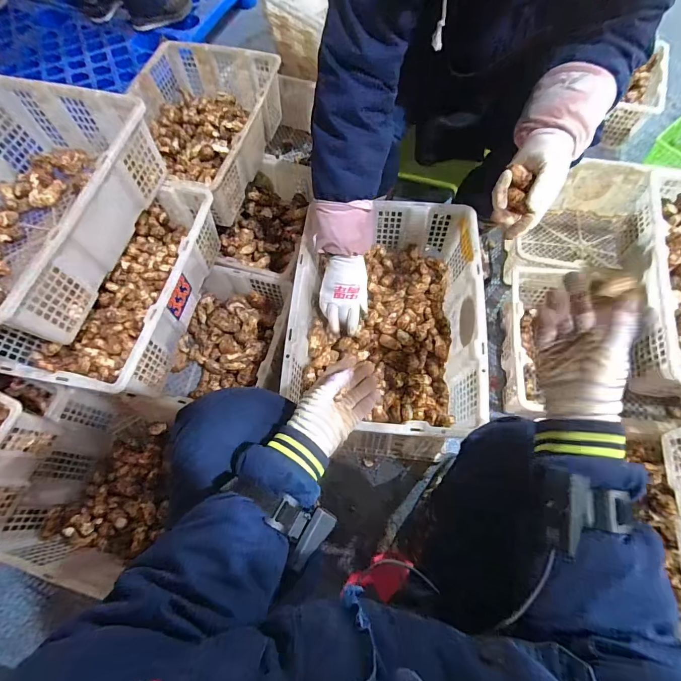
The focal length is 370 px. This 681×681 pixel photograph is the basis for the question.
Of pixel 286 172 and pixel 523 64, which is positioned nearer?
pixel 523 64

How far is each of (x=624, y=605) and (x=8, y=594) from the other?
1.197m

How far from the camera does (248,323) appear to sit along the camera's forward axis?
996 millimetres

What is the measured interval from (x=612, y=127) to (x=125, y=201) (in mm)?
1467

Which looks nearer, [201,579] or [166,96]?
[201,579]

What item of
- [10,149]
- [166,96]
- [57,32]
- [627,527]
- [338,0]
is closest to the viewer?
[627,527]

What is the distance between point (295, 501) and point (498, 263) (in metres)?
0.978

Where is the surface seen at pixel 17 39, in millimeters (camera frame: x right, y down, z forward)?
(-1291, -1203, 1496)

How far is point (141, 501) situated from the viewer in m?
0.845

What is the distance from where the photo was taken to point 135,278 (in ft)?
2.839

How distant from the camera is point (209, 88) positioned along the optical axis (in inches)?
46.00

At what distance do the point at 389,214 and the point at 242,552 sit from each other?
70.6cm

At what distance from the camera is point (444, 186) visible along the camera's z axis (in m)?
1.162

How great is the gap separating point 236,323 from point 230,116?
575 mm

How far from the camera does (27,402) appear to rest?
0.891 metres

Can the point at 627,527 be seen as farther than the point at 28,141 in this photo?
No

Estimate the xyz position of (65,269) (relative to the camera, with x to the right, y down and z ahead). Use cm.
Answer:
(-48.0, -12.3, 65.2)

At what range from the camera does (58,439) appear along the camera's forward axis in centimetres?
81.5

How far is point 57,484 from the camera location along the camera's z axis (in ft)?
2.822

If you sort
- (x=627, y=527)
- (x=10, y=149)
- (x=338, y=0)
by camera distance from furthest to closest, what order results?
(x=10, y=149) → (x=338, y=0) → (x=627, y=527)

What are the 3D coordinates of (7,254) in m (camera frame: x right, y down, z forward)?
(-0.693, -0.179, 0.780)

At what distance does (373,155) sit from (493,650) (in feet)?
2.191

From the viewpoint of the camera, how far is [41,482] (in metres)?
0.816
